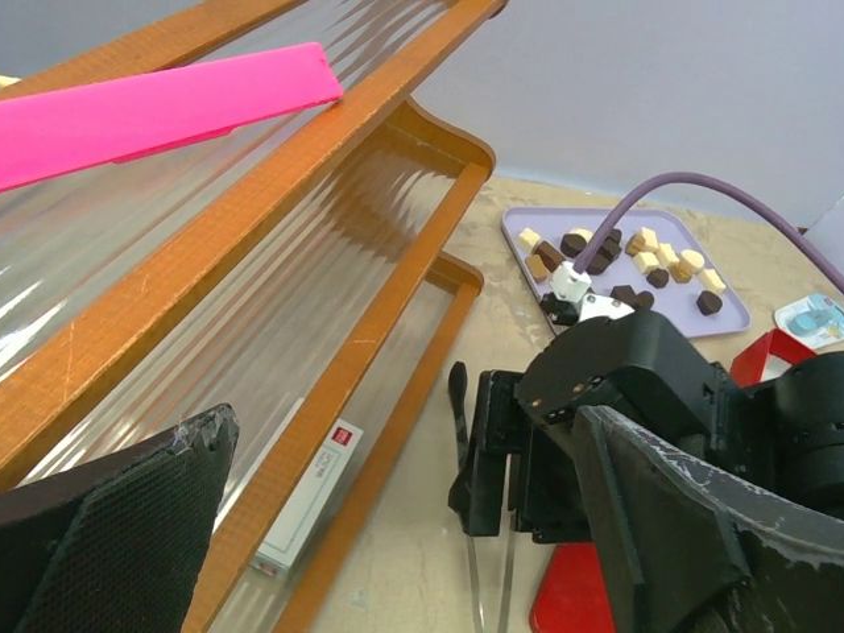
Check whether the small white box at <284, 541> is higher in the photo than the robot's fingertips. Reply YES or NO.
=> NO
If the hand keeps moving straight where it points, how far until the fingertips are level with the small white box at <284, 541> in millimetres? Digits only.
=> 58
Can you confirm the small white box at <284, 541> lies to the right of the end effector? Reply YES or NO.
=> NO
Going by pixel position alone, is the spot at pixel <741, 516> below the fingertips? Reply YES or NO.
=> YES
